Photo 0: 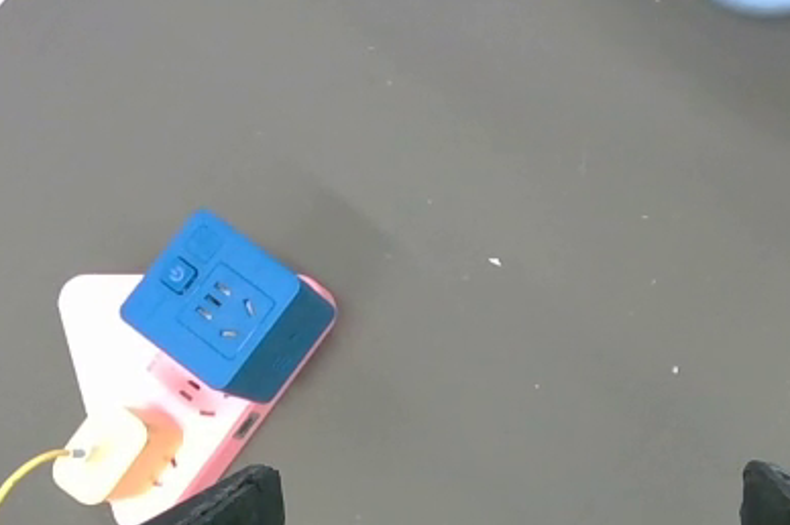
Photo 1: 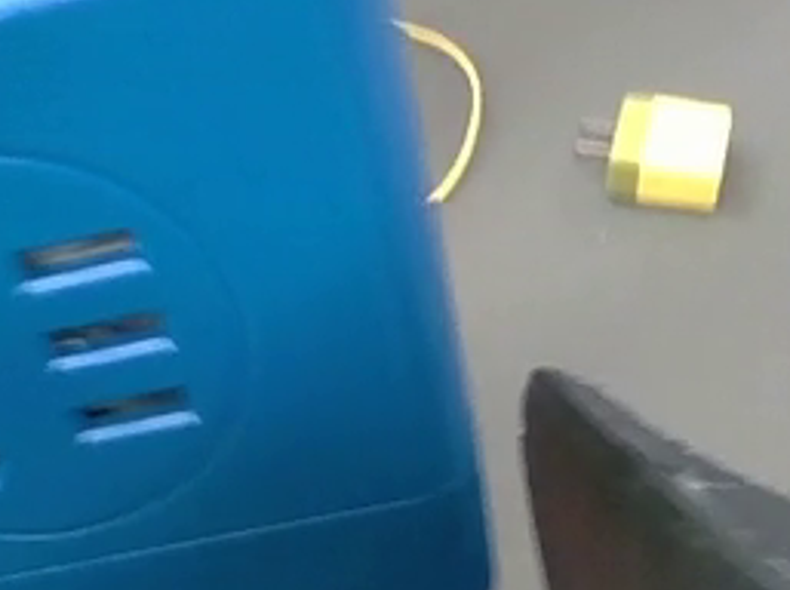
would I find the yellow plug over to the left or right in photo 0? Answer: left
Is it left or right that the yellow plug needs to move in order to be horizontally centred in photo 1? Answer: left
